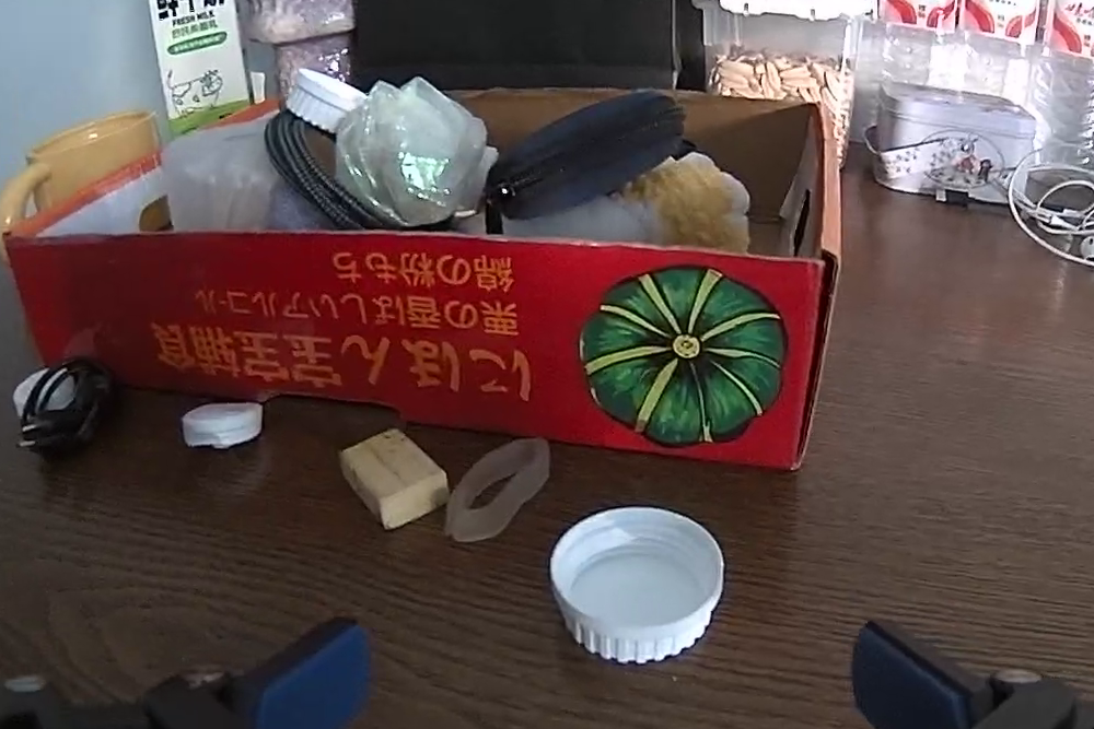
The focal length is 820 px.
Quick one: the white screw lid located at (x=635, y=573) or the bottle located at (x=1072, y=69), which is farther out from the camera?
The bottle.
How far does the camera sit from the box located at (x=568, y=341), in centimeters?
23.7 cm.
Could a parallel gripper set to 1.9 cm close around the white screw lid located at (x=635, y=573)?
Nope.
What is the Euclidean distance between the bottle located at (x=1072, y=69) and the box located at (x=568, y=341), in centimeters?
49.6 cm.
